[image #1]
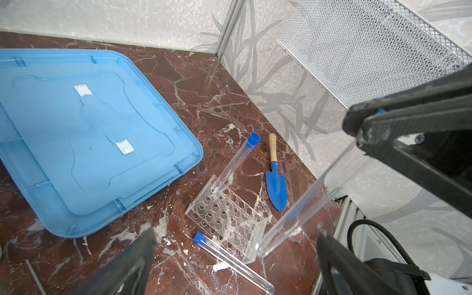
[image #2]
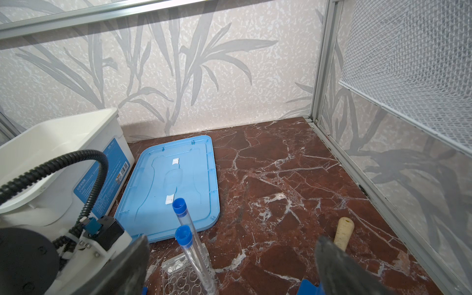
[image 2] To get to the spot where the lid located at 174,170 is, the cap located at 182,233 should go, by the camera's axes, 12cm to the left, 2cm up and 32cm forward.
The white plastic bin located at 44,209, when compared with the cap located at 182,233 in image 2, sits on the left.
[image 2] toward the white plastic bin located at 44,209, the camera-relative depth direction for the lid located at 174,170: closer
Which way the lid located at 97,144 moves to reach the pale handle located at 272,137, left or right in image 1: right.
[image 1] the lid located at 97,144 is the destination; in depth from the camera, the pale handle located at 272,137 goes closer
